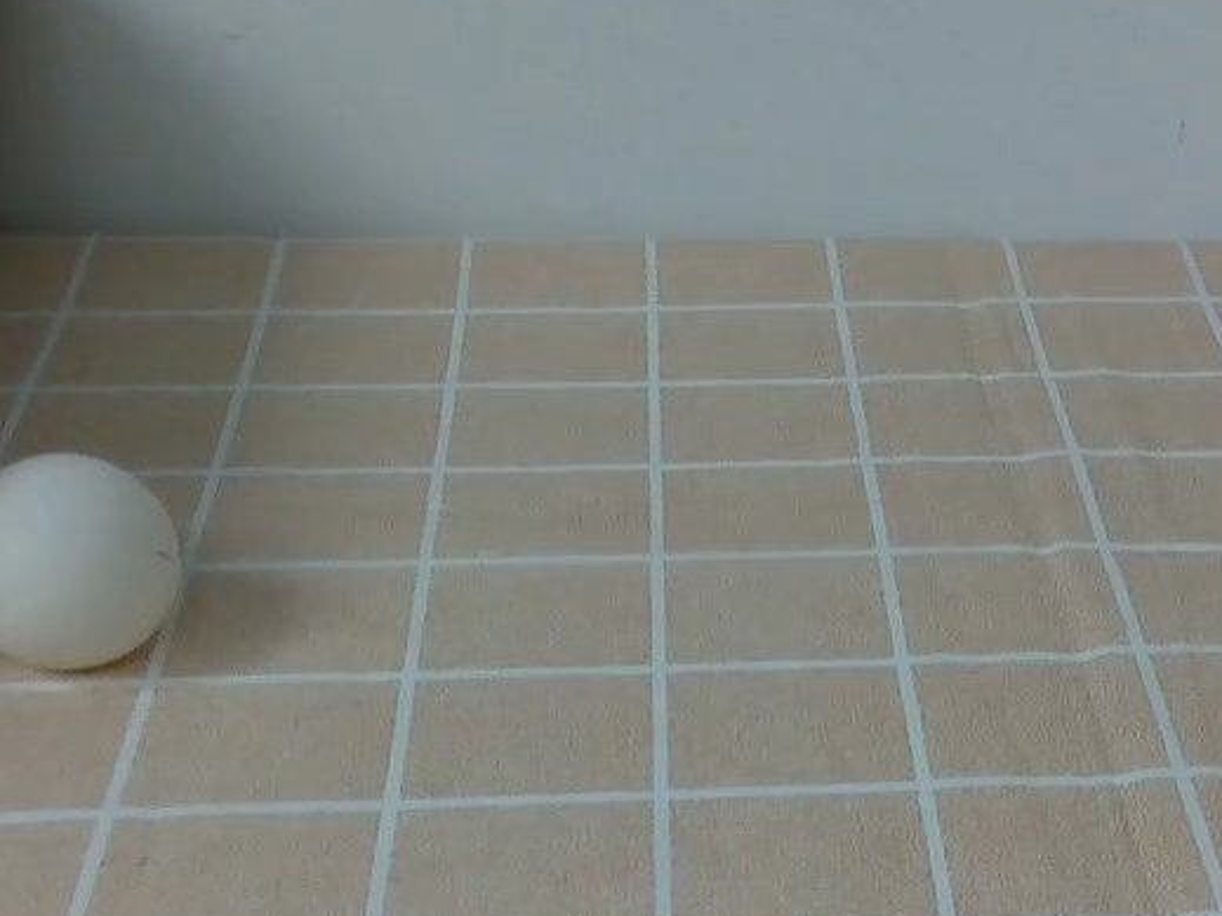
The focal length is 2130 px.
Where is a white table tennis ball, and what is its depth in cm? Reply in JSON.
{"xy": [60, 540], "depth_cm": 39.2}
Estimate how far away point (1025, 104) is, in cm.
55.3
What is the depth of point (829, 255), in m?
0.566
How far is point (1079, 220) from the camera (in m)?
0.572
